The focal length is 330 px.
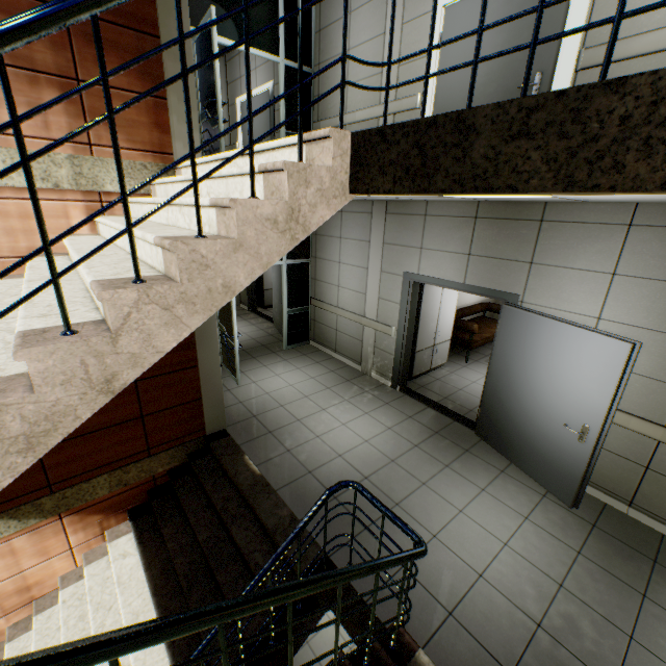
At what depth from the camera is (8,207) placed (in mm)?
2906

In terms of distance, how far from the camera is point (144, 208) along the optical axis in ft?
9.14

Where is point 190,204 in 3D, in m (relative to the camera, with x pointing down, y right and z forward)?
(-0.71, -0.78, 1.83)

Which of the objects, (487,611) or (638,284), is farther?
(638,284)

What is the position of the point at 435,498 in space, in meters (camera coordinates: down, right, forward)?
(1.94, 1.20, 3.88)

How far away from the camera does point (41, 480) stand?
3670 mm

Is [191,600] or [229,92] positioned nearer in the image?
[191,600]

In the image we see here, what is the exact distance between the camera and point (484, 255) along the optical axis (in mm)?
4480

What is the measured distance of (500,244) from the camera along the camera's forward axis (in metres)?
4.30

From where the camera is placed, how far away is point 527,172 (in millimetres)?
1159

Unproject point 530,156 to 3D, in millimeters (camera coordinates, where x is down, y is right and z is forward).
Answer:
(-605, 677, 1143)

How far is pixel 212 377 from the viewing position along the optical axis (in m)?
4.59

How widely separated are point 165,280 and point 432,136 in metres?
1.30

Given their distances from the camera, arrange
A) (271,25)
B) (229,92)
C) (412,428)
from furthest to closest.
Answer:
(229,92)
(412,428)
(271,25)

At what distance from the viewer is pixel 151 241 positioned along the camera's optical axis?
5.11ft

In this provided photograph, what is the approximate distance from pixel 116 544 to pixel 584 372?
5.80 m

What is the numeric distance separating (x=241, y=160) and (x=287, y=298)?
5.00m

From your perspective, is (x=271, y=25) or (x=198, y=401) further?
(x=198, y=401)

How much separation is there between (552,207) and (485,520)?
357 cm

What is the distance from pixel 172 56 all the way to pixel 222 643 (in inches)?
179

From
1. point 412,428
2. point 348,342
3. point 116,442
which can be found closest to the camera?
point 116,442

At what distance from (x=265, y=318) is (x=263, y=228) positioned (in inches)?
329

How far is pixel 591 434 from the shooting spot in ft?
11.5
